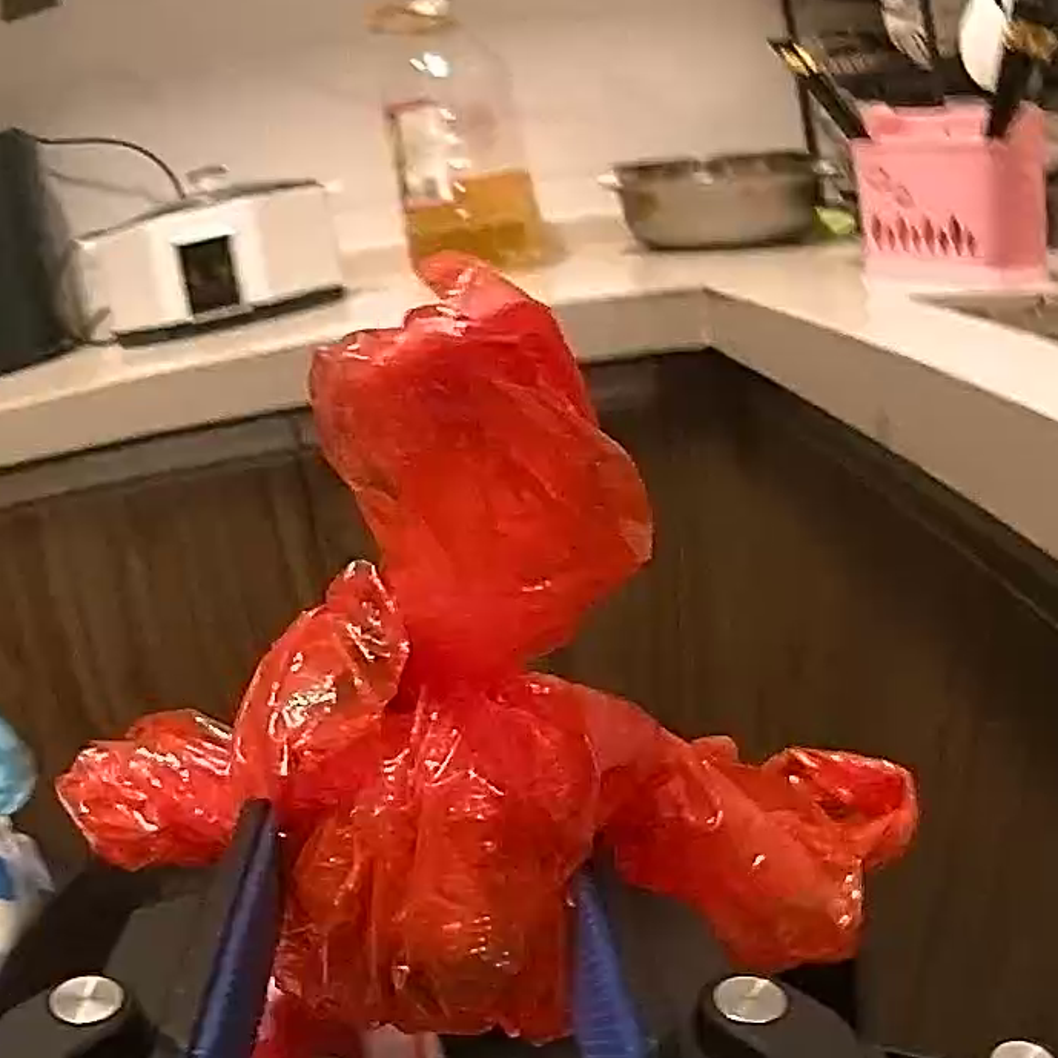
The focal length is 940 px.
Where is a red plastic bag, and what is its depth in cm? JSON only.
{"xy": [467, 439], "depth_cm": 10.8}
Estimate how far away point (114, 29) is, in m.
1.058
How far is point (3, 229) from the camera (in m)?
0.979
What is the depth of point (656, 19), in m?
1.051
